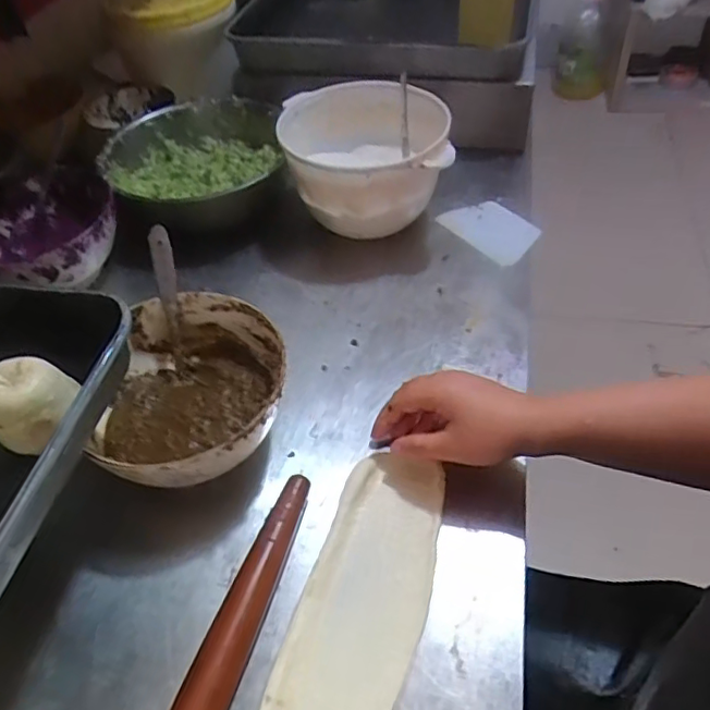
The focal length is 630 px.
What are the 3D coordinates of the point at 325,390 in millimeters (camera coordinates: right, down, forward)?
(-28, 33, 585)

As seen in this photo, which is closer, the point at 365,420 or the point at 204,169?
the point at 365,420

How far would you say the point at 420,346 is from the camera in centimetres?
60.3

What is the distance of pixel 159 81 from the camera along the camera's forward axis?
2.969 ft

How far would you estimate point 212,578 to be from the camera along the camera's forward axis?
470 mm

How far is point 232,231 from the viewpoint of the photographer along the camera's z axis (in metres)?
0.749

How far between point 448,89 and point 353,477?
0.540 metres

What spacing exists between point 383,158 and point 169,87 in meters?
0.363

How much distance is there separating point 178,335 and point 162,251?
77mm

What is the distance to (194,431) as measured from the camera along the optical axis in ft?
1.699

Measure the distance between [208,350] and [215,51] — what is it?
0.505m

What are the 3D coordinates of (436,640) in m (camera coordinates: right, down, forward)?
(0.056, 0.196, 0.429)

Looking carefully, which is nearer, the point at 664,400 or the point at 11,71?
the point at 664,400

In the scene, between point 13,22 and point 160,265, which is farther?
point 13,22

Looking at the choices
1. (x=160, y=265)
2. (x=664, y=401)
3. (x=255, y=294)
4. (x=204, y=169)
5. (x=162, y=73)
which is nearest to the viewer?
(x=664, y=401)

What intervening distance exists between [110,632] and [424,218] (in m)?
0.521

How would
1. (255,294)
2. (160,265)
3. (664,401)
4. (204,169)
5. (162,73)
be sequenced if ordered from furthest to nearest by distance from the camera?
1. (162,73)
2. (204,169)
3. (255,294)
4. (160,265)
5. (664,401)

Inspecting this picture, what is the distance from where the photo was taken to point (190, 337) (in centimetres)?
57.6

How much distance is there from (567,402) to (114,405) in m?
0.372

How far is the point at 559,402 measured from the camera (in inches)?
17.51

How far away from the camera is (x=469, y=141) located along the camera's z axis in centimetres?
95.1

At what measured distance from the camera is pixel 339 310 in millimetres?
649

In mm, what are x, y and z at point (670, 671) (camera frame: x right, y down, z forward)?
(136, 137, 270)
